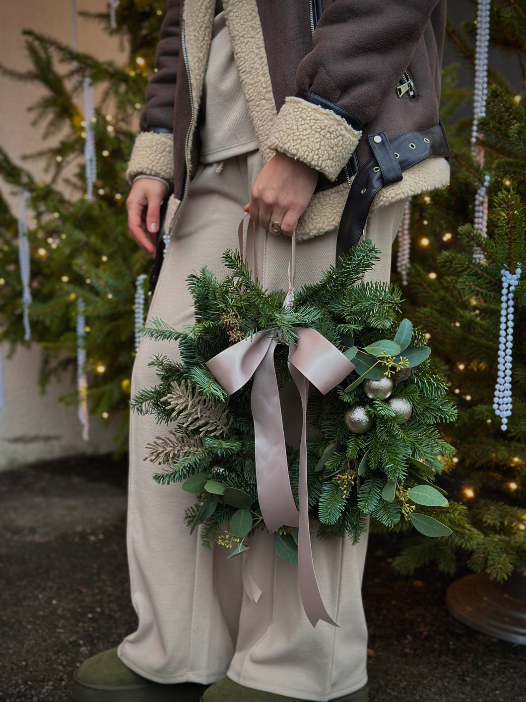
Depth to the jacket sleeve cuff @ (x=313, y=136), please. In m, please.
1.487 m
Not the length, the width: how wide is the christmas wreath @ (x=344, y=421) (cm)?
53.6 cm
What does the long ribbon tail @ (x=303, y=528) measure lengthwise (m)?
0.450 m
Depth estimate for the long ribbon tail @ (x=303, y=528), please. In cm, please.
153.0 cm
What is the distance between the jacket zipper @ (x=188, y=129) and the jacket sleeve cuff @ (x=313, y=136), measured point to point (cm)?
29.3 cm
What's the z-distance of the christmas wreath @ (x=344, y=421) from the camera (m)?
1.565 m
